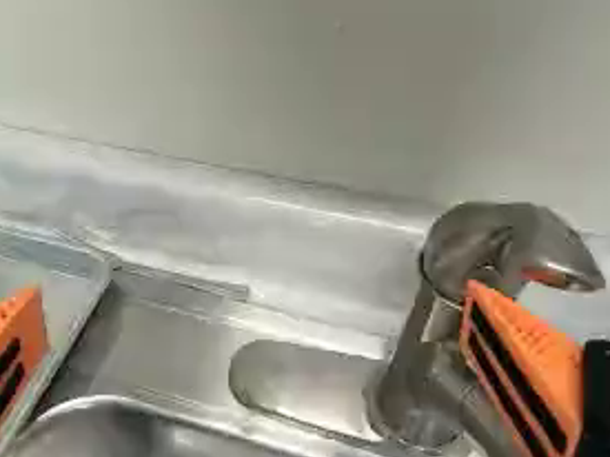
1. Can you tell how far the faucet at [418, 344] is from the camera? A rough figure will do. Say it as you would aloud.
twenty-eight centimetres
2. What's the straight distance from the point at [276, 3] over to the faucet at [418, 344]? A rough figure will do. Say it as you would aloud.
twenty centimetres
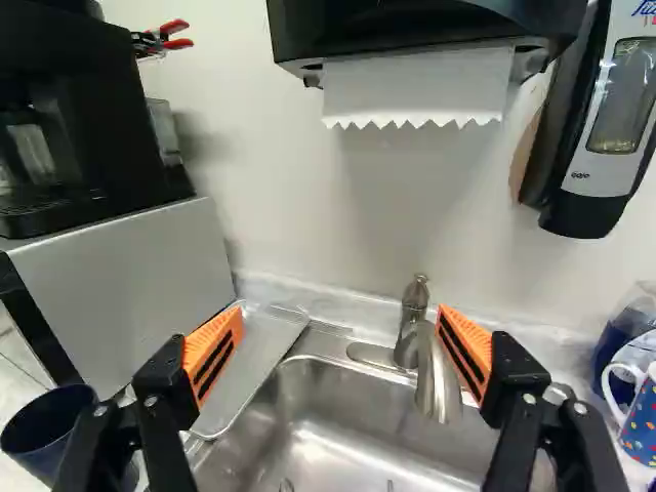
3. Can you tell how far the metal tray at [251, 374] is from the camera? A rough figure will do. Say it as you would aloud.
forty-seven centimetres
4. What's the straight distance from the point at [393, 72] over to the point at [327, 446]? A rough figure will do. Say it as you would aloud.
sixty-seven centimetres
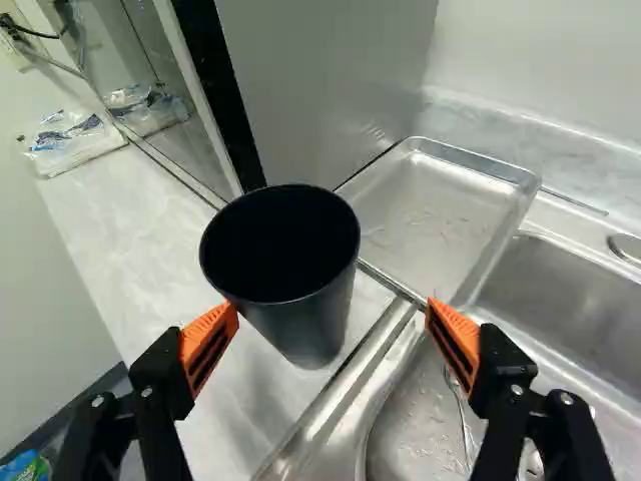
5. Can you tell how far the pale marbled desk at [121, 230] is from the camera? A rough figure will do. Say it as you would aloud.
thirty-five centimetres
6. What's the straight distance from the shallow rectangular metal tray at [441, 216] over to the stainless-steel sink at [585, 301]? A rough figure will do. Say it as you would aloud.
twenty-three centimetres
